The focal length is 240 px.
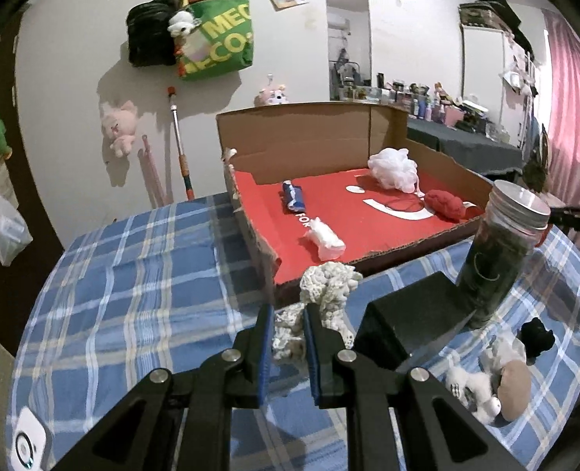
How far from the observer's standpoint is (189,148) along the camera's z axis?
3.536 feet

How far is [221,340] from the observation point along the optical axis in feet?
0.57

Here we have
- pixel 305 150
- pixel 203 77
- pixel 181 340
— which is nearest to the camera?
pixel 181 340

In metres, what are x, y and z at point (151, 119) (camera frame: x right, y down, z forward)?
(-0.663, -0.571, 0.920)

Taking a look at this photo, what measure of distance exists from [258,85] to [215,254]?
3.564 feet

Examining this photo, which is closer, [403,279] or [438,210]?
[403,279]

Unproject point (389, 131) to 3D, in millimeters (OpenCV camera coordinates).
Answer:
(207, -220, 438)

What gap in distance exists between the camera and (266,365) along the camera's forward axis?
0.251ft

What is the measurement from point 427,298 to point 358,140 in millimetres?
383

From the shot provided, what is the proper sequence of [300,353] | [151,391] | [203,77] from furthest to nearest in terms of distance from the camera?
[203,77]
[300,353]
[151,391]

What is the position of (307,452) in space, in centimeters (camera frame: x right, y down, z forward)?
(1.2, 13.4, 10.3)

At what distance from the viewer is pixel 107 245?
30.2cm

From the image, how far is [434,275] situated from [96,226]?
152.9 cm

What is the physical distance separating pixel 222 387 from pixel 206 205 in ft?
1.14

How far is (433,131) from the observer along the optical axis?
851 millimetres

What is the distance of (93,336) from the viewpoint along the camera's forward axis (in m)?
0.17

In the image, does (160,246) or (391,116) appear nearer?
(160,246)

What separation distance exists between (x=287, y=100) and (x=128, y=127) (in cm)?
77.2

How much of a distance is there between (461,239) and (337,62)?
4.163 feet

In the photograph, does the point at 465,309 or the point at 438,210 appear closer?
the point at 465,309

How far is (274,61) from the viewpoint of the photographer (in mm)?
976

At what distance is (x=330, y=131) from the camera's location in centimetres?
40.4

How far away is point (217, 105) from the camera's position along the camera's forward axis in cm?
101.4
